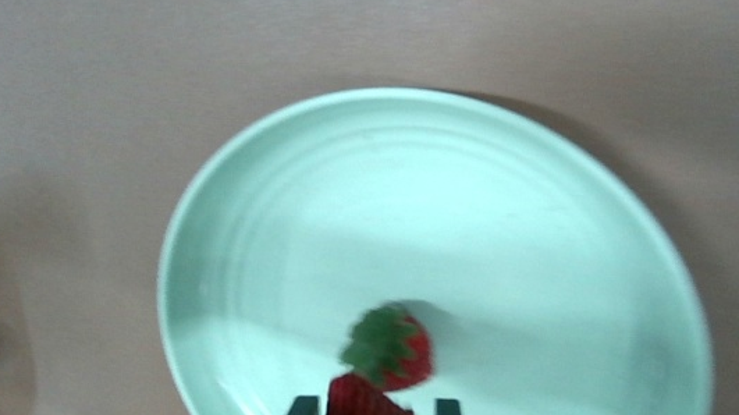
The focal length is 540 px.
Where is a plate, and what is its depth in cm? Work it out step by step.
Location: (517, 224)
Edge pixels: (162, 248), (704, 327)
Size in the image = sqrt((704 - 162)**2 + (327 - 248)**2) = 548 px
True size ~ 18.5 cm
Distance = focal length * true size / size in the image = 540 * 18.5 / 548 = 18.2 cm
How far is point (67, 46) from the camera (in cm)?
21.3
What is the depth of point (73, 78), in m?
0.217
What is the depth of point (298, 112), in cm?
17.1
